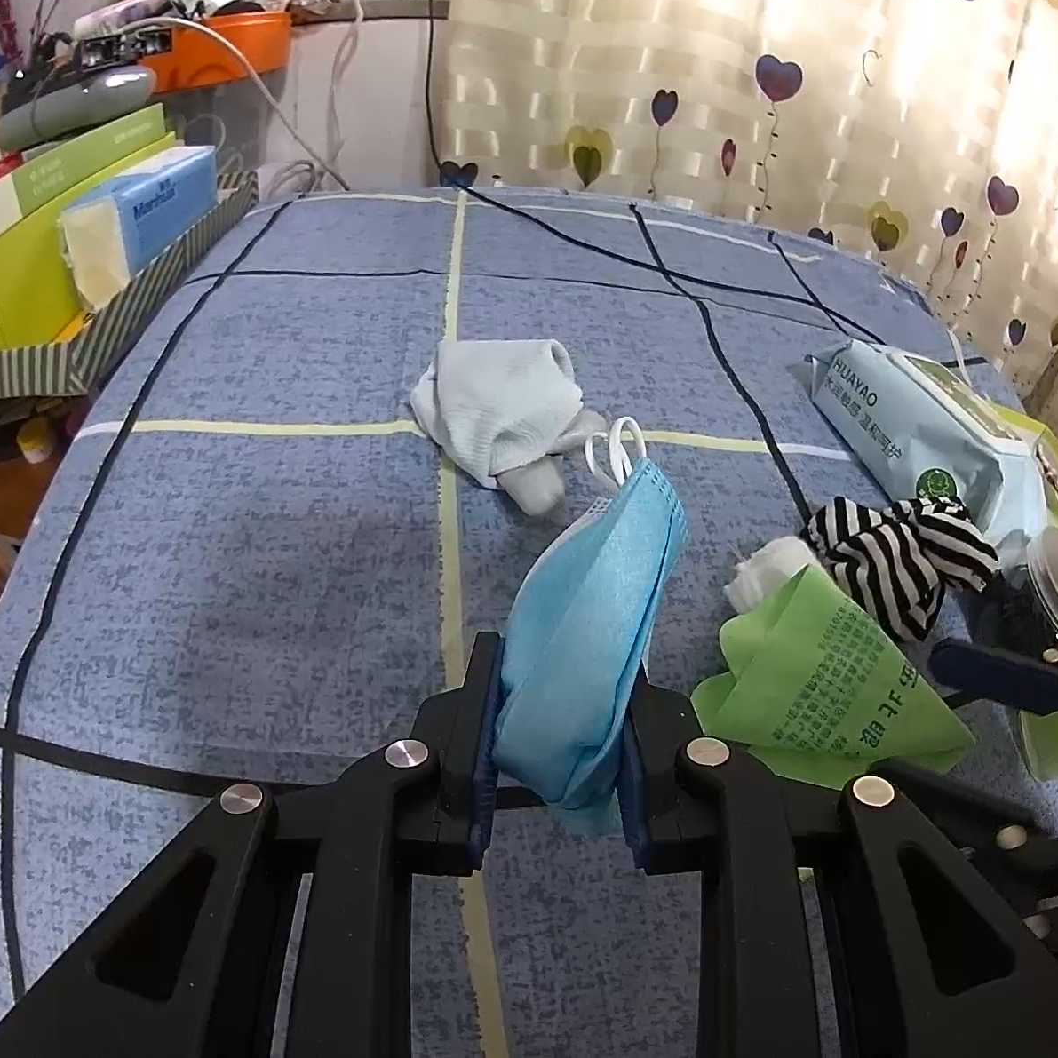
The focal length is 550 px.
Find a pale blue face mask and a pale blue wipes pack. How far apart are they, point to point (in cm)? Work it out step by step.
Pale blue face mask: at (583, 615), depth ≈ 10.2 cm
Pale blue wipes pack: at (928, 438), depth ≈ 23.9 cm
Offset in the image plane ≈ 20.3 cm
Depth offset = 23.9 - 10.2 = 13.7 cm
Distance = sqrt(offset in the image plane^2 + depth offset^2) = sqrt(20.3^2 + 13.7^2) = 24.5 cm
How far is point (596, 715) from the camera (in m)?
0.09
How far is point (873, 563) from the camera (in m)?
0.20
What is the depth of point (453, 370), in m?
0.22
